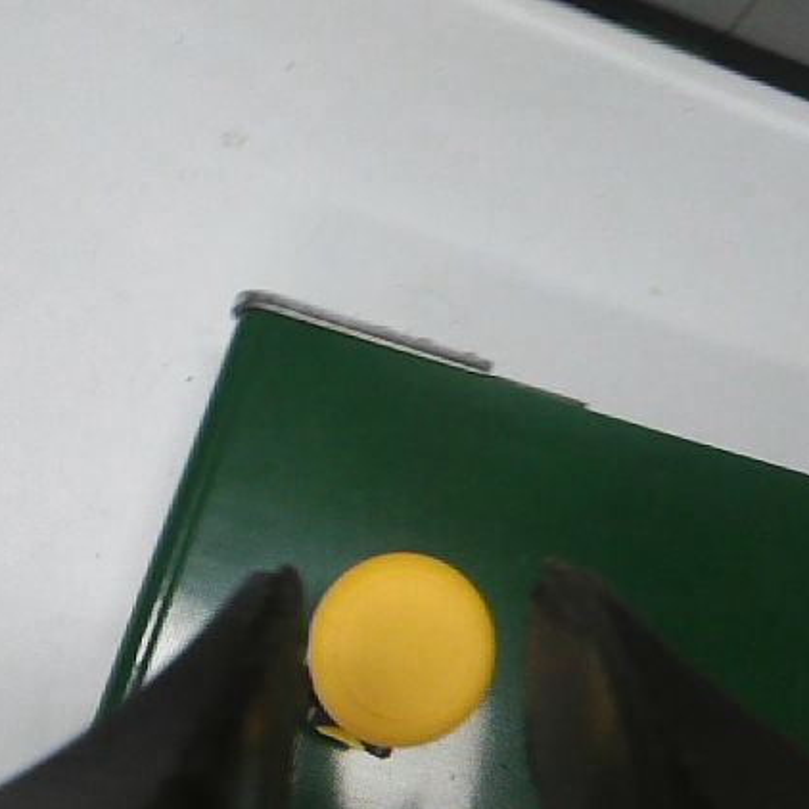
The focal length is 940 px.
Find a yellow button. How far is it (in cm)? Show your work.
Position in the image: (403, 629)
Edges: (402, 553), (402, 744)
Apparent span = 744 − 553 = 191 px
True span ≈ 3.3 cm
Depth = focal length × true span ÷ apparent span = 940 × 3.3 ÷ 191 = 16.2 cm
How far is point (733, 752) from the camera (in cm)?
7.9
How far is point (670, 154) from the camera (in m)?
0.405
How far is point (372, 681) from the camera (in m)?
0.162
